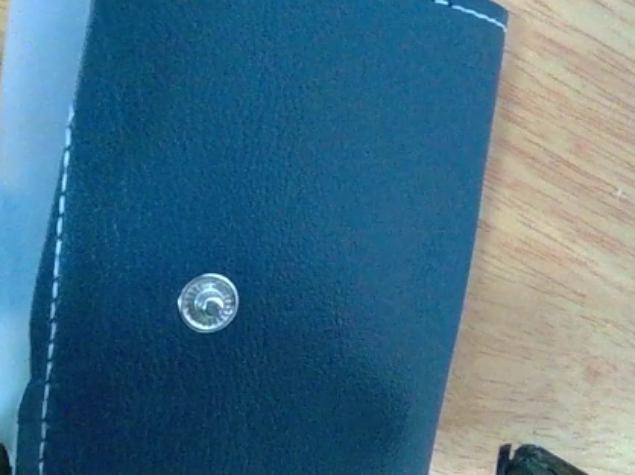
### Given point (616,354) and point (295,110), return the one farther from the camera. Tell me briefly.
Comparing point (295,110) and point (616,354), the more distant object is point (616,354).

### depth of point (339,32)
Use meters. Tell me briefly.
Measured from the camera, point (339,32) is 0.093 m away.

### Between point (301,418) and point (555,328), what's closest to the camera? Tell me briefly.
In the comparison between point (301,418) and point (555,328), the closer to the camera is point (301,418).

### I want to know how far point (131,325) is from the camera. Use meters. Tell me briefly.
The distance between the lens and point (131,325) is 0.083 m.

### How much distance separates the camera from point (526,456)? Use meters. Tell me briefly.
In camera coordinates, point (526,456) has a depth of 0.093 m.

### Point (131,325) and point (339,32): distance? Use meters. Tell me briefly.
distance from point (131,325) to point (339,32) is roughly 0.054 m

